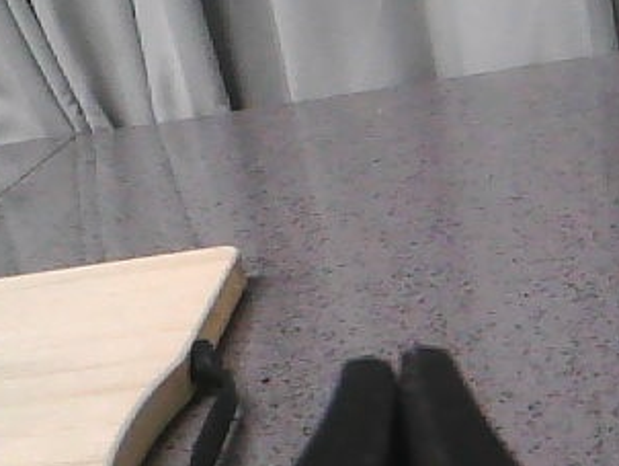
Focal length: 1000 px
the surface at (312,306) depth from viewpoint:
41.9 cm
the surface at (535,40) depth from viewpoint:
72.1 cm
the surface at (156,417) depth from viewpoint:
34.7 cm
